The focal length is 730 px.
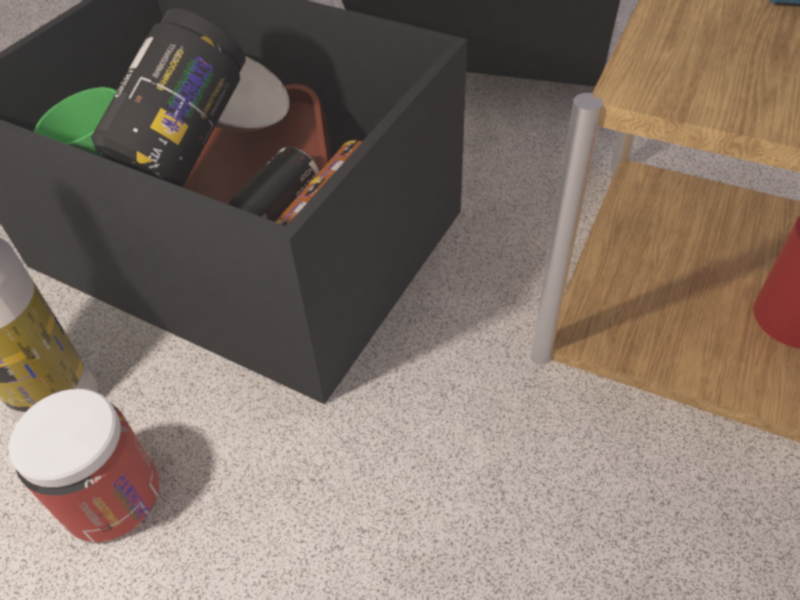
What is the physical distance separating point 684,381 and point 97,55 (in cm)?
69.7

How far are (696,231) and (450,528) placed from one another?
16.99 inches

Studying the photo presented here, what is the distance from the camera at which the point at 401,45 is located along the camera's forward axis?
718 mm

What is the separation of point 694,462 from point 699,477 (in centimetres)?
1.4

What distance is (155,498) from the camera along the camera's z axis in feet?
2.046

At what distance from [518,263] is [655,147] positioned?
274 mm

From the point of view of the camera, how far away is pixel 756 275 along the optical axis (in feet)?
2.464

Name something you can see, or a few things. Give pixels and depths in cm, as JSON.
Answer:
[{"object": "laptop", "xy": [515, 33], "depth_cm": 92.0}]

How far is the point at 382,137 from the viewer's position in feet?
1.967

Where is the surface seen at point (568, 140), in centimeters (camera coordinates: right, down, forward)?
(11.9, -11.3, 51.5)

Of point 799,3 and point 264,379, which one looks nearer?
point 799,3

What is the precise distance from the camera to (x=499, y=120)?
3.176ft

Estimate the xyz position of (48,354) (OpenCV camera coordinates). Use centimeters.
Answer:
(-30.0, 4.6, 62.0)

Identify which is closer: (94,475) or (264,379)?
(94,475)

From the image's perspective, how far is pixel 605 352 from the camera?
695 mm

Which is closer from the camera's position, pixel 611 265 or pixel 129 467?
pixel 129 467

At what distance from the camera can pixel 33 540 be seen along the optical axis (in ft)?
2.009

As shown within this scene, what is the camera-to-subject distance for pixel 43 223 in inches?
28.18
